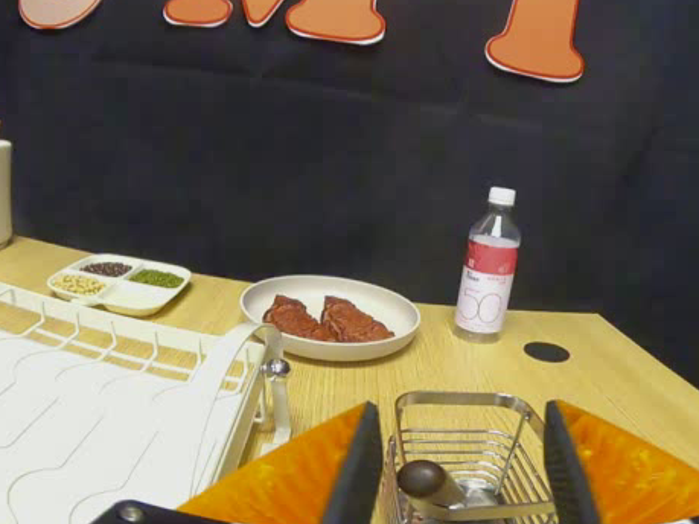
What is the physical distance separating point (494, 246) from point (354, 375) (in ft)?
0.674

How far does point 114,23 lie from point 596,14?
751 mm

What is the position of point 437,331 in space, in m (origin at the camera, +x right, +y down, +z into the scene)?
(0.096, 0.090, 0.546)

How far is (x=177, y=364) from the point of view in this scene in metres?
0.386

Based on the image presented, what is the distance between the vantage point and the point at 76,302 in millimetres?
464

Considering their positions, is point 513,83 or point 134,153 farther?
point 134,153

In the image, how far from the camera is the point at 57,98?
2.245ft

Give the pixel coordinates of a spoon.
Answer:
(427,482)

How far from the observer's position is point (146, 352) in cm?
39.8

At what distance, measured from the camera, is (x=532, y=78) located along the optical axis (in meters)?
0.619

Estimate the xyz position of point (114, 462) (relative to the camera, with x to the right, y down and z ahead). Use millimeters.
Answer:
(-142, 134, 244)

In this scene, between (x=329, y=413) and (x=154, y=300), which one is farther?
(x=154, y=300)

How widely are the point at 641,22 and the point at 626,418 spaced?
0.656 meters

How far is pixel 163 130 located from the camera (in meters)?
0.677

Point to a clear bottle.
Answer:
[486, 264]

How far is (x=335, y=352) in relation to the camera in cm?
43.4

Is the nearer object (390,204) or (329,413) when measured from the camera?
(329,413)

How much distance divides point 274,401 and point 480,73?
0.552 m

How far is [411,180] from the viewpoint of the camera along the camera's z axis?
66.5 cm
